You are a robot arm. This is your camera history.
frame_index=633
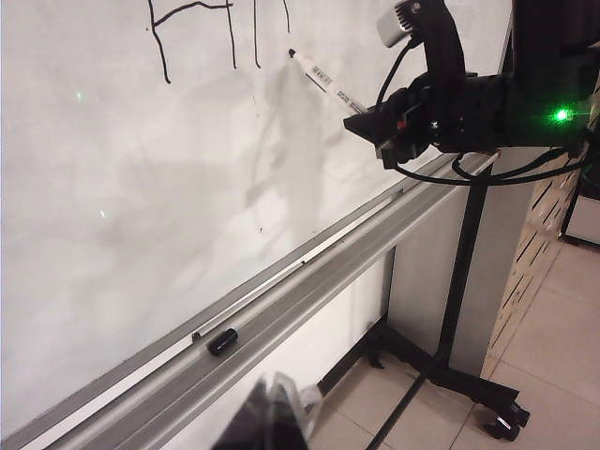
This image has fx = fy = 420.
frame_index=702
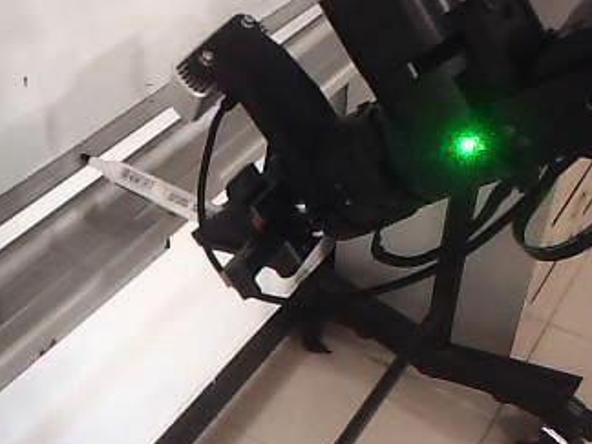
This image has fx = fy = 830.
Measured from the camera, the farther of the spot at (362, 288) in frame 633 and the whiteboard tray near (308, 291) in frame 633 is the spot at (362, 288) in frame 633.
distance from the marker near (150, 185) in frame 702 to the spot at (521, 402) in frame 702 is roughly 1.17 meters
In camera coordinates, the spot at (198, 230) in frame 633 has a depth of 0.42 meters.
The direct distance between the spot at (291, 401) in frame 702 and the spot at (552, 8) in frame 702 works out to 0.86 meters.
